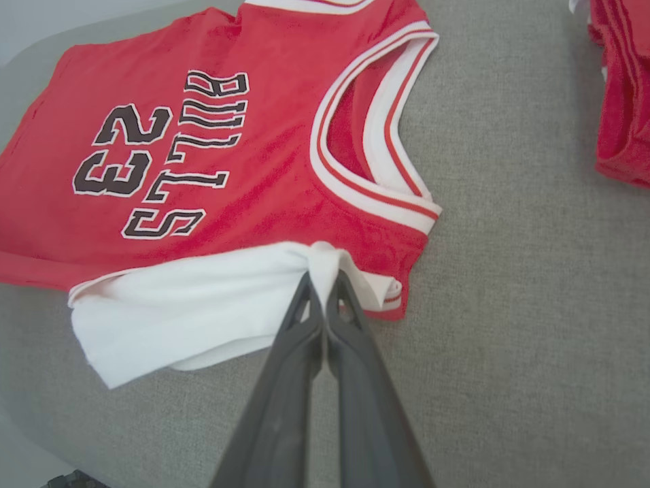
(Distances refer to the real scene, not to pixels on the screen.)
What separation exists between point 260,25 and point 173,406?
29.7 centimetres

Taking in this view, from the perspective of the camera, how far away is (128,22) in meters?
0.409

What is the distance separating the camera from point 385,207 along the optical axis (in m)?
0.179

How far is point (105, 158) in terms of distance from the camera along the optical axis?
281 mm

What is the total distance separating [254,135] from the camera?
23.8 cm

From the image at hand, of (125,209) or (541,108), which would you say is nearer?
(541,108)

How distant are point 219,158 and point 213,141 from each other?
1.9cm

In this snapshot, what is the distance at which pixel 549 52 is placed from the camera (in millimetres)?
199

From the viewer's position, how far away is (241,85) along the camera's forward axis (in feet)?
0.867

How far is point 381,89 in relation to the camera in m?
0.221

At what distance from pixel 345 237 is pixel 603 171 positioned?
13.0 cm

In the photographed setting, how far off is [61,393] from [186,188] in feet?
0.559

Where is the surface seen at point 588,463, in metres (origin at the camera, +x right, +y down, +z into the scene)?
(0.113, 0.094, 0.134)

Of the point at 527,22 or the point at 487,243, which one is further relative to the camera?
the point at 527,22

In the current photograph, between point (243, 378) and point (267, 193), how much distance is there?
113 millimetres

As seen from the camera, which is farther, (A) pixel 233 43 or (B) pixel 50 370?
(A) pixel 233 43

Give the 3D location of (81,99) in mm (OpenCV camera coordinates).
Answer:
(-251, -149, 338)

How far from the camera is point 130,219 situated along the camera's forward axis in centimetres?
24.7

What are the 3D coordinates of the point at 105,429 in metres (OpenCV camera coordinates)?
(-0.143, 0.121, 0.215)

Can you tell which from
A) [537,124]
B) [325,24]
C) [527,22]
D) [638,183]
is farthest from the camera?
[325,24]

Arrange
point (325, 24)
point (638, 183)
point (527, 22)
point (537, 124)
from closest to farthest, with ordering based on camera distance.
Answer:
1. point (638, 183)
2. point (537, 124)
3. point (527, 22)
4. point (325, 24)

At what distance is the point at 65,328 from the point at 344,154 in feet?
0.784

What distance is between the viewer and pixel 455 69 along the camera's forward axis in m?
0.213
